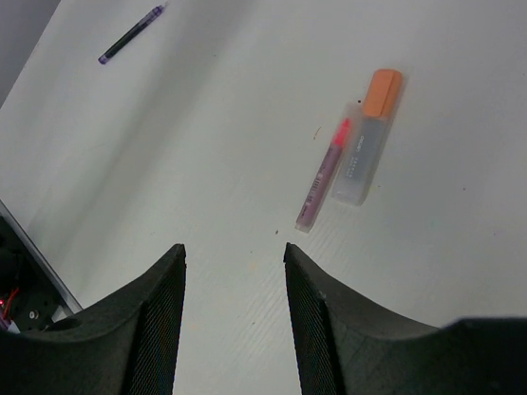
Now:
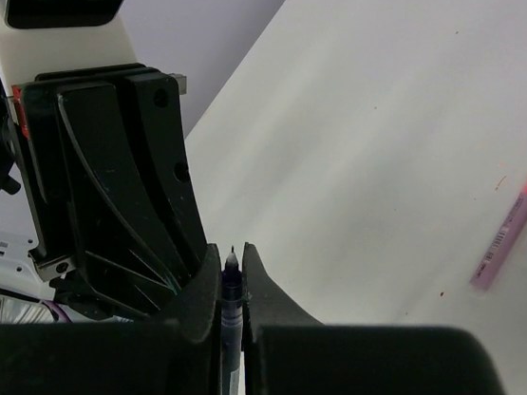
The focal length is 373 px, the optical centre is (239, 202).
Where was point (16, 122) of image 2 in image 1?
moved
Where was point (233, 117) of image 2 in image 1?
[69, 59]
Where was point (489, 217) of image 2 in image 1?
[310, 164]
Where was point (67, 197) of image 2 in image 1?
moved
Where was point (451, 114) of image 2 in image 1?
[280, 67]
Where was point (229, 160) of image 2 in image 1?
[73, 111]
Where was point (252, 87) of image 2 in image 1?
[86, 24]
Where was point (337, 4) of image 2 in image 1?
out of view
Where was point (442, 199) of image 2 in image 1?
[275, 149]
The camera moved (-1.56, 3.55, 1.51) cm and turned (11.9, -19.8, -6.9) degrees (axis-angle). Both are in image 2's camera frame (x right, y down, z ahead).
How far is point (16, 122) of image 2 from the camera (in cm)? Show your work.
Match in image 1: it moved, so can't triangulate
Estimated depth: about 14.2 cm
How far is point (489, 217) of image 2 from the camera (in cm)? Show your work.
Match in image 1: (310, 164)
Lens distortion: small
With the camera's turn undone = (310, 164) rotated by (-11.9, 19.8, 6.9) degrees = (460, 261)
Parallax in y = 261 - 217 = 44 px
Pixels from centre = 261 - 202 = 59 px
Depth = (focal length * move down - pixels from centre * move ahead) / parallax = (373 * 3.55 - 59 * 1.51) / 44 = (1324.15 - 89.09) / 44 = 1235.06 / 44 = 28.1 cm
